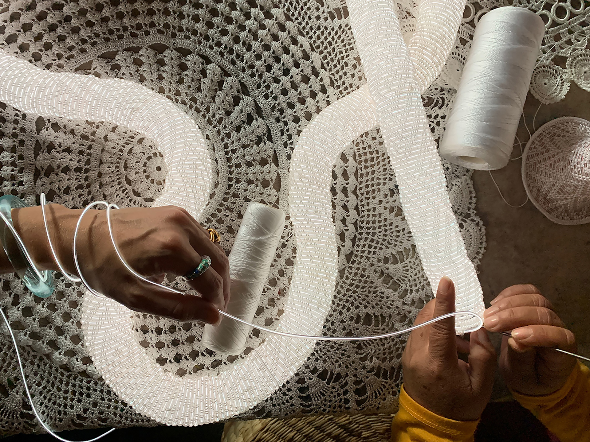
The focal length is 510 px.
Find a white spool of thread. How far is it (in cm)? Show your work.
Location: (493, 89)
Opposite edges: (468, 167), (519, 7)
Size in pixels = √((519 − 468)² + (167 − 7)²) = 168 px
Actual size ≈ 15.5 cm
Distance = focal length × actual size ÷ size in pixels = 510 × 15.5 ÷ 168 = 47.1 cm
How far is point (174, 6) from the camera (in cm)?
51.3
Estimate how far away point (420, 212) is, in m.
0.452
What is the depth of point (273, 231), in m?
0.476
